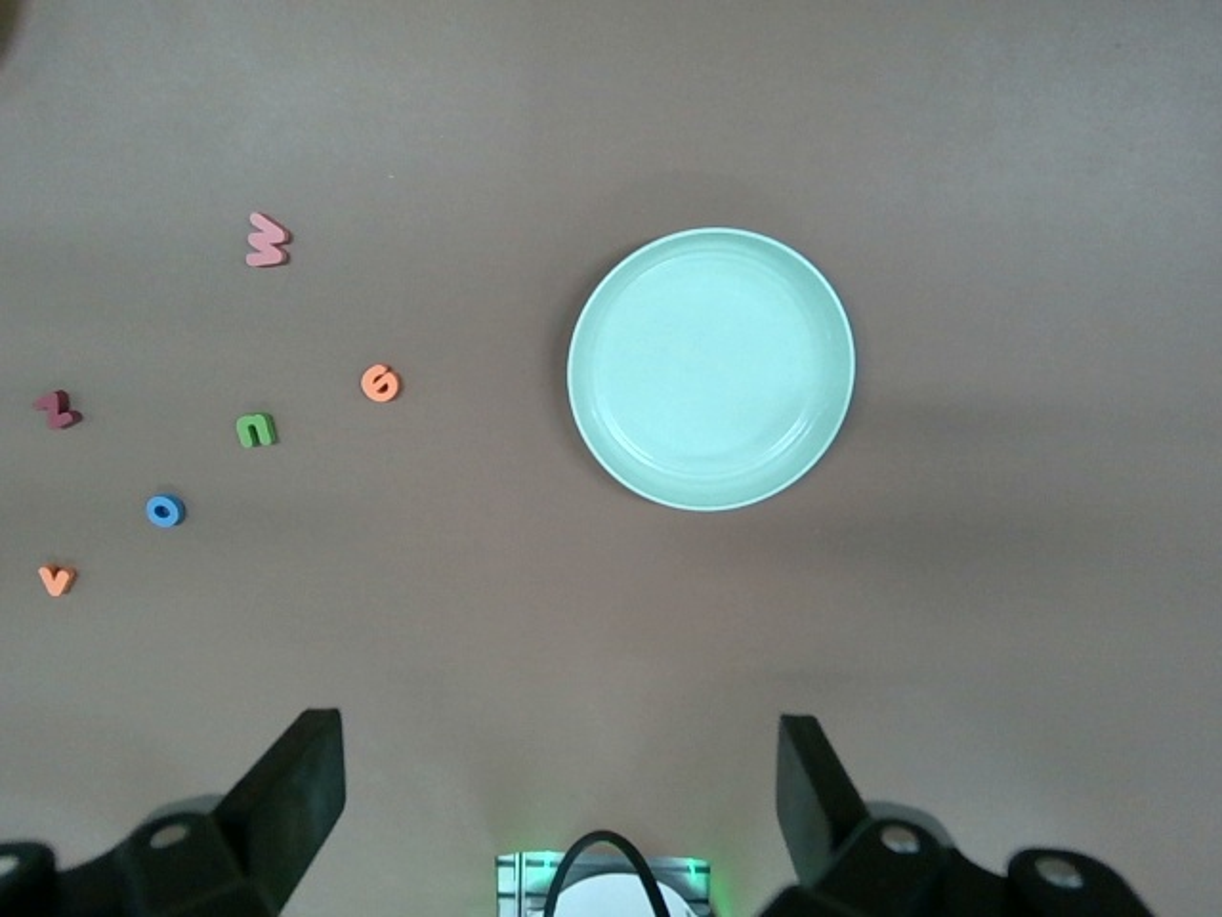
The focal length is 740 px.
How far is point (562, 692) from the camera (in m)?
0.62
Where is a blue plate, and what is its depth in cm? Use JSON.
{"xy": [711, 354], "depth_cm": 52.8}
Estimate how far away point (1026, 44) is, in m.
0.47
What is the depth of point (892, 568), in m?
0.58
